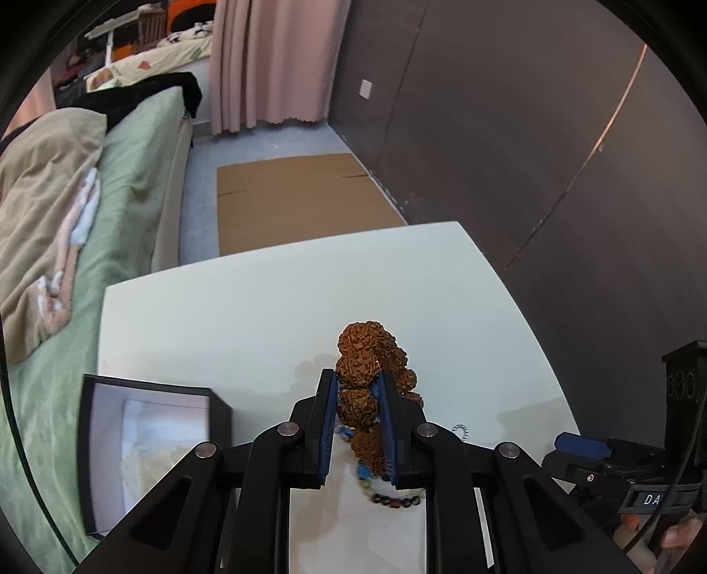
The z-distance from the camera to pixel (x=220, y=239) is 82.5cm.
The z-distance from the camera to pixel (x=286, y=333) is 22.1cm.
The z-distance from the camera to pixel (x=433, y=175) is 80.9cm.
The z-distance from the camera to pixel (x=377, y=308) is 24.9cm.
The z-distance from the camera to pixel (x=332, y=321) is 23.5cm.
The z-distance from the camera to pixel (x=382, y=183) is 110.5cm.
